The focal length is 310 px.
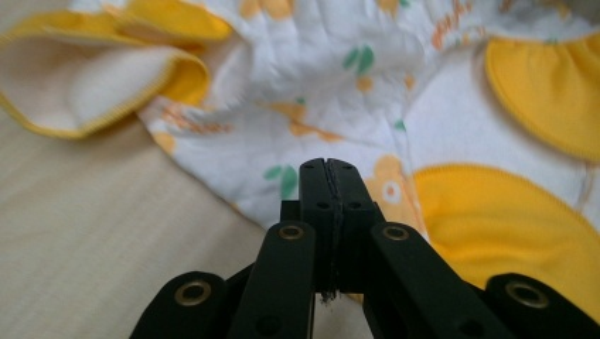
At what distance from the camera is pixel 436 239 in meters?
0.103

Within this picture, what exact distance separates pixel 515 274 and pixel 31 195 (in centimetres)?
15.8

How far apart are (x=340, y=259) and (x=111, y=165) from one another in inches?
4.00

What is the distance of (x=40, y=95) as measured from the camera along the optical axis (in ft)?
0.434

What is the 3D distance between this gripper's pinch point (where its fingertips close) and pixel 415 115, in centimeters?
5.3

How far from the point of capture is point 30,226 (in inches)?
4.50

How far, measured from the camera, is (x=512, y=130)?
131 millimetres

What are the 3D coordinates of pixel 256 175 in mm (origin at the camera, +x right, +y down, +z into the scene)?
(-14, 2, 100)

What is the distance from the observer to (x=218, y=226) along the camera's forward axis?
0.118 m

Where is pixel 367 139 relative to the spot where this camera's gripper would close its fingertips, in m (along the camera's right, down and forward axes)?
(0.016, -0.019, 0.002)

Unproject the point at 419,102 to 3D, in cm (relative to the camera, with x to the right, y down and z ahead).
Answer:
(5.3, -3.0, 13.5)

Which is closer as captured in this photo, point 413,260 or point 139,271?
point 413,260

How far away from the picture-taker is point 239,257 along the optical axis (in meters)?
0.114

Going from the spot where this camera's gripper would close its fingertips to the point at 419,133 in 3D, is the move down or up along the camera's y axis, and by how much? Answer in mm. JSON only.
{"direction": "up", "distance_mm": 22}

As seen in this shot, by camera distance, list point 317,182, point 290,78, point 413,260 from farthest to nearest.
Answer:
point 290,78, point 317,182, point 413,260

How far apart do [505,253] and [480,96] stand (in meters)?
0.076

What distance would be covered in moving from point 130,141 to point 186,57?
0.128 ft

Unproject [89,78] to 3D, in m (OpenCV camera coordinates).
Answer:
(-0.086, -0.037, 0.124)

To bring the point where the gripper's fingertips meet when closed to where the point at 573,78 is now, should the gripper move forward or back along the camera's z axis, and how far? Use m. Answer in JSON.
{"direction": "forward", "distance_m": 0.040}

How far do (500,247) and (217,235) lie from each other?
3.92 inches

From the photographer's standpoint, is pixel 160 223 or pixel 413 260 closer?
pixel 413 260

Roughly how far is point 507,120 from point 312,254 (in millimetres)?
120

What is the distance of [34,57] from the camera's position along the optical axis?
0.133 metres

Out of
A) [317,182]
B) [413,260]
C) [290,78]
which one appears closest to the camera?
[413,260]

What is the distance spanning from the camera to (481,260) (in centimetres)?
10.0

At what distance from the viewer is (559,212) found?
0.113 meters

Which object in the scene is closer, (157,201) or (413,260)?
(413,260)
